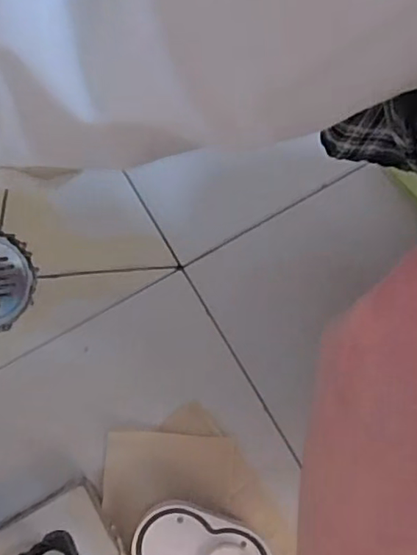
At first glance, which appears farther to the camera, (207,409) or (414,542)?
(207,409)

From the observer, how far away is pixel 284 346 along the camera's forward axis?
1.887 ft

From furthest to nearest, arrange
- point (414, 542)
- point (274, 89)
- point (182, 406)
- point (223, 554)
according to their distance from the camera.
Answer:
point (182, 406) > point (223, 554) > point (274, 89) > point (414, 542)

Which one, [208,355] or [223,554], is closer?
[223,554]

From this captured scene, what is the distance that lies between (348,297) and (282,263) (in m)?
0.073

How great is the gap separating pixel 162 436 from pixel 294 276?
0.205 metres

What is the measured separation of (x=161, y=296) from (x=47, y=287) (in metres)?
0.116

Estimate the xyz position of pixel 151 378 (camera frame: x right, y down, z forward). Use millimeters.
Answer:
(-57, 101, 557)

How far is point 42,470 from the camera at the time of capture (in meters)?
0.521

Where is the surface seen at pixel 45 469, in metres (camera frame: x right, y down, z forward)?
(-0.155, 0.183, 0.522)

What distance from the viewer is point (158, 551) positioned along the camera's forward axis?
49.8 cm

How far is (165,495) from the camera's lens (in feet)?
1.729

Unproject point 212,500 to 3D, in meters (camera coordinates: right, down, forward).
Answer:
(0.004, 0.213, 0.532)

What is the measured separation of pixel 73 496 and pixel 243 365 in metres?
0.205

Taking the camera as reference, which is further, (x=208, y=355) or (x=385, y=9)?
(x=208, y=355)

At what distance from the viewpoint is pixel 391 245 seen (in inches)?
22.44

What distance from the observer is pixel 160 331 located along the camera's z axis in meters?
0.572

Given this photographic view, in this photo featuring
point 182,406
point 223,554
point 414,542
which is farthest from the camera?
point 182,406

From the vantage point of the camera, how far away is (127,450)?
0.527m

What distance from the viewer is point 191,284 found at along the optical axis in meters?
0.581

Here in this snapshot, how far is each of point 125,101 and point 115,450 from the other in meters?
0.399

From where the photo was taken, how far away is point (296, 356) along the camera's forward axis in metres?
0.573

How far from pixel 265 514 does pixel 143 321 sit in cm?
21.9
